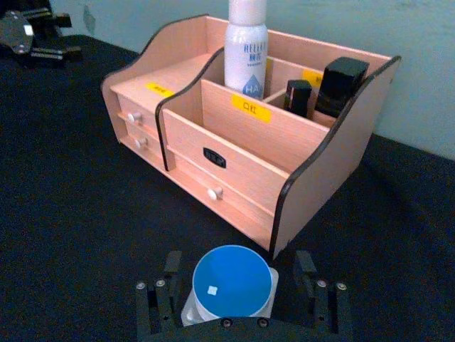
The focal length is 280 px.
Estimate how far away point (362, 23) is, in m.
0.359
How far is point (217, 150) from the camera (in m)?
0.258
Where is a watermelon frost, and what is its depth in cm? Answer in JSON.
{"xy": [231, 286], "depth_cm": 18.5}
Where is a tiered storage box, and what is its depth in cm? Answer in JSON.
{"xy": [234, 149], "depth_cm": 23.9}
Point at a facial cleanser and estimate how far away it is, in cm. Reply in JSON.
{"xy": [247, 60], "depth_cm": 27.6}
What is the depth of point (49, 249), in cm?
27.0
